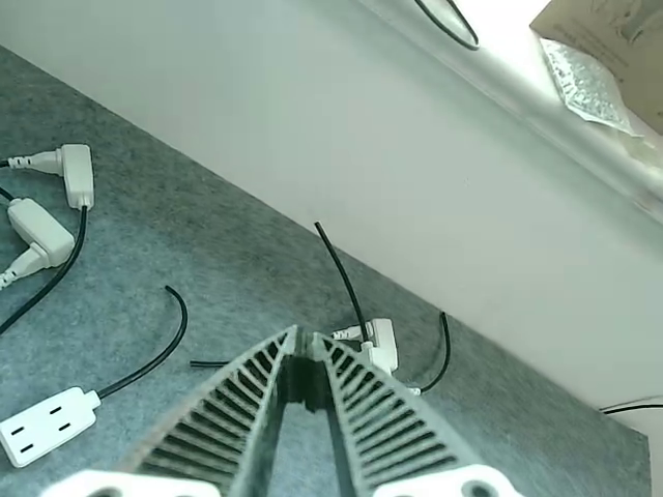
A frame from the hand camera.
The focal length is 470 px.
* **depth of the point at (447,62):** 30.8cm
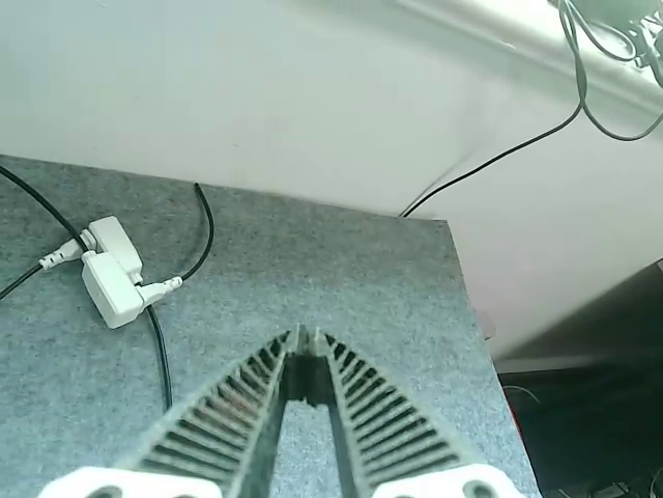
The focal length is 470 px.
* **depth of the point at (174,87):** 36.2cm
